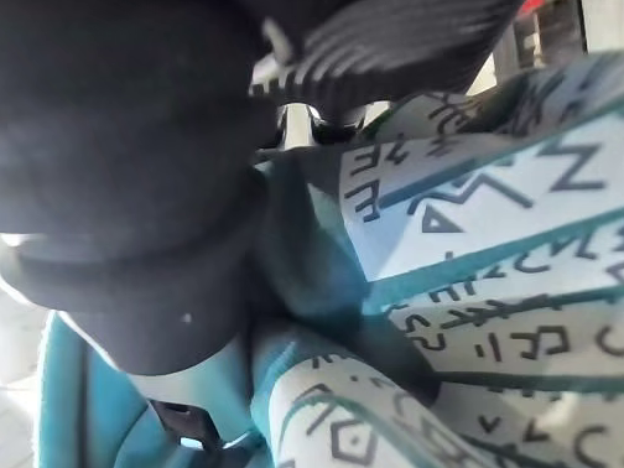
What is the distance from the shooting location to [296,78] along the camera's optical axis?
0.238 ft

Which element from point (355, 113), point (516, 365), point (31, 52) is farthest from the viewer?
point (355, 113)

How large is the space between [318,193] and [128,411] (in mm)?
66

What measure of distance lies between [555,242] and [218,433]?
0.07m

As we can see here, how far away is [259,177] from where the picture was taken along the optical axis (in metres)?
0.07

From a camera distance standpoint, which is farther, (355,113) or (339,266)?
(355,113)

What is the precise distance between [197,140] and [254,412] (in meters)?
0.05

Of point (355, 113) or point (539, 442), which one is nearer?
point (539, 442)

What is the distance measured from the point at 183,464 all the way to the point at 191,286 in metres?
0.05

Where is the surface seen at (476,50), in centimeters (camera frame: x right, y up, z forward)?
(3.6, 4.0, 8.6)

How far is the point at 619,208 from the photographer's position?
5.1 cm

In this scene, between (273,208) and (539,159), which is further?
(273,208)

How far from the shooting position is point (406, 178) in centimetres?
6.6

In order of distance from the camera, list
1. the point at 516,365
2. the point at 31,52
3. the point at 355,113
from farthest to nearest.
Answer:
the point at 355,113 → the point at 516,365 → the point at 31,52

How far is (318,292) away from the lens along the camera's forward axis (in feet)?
0.24

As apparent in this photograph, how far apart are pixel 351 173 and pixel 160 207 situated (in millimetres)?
37

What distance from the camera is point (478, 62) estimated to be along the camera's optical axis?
0.09 metres

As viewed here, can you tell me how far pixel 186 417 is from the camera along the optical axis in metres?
0.07

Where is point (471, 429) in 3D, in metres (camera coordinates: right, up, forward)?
(0.028, -0.034, 0.063)

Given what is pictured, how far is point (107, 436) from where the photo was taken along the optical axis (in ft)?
0.27

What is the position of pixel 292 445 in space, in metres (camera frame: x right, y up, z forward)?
(-0.003, -0.033, 0.056)

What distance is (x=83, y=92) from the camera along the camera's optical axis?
3.8 cm
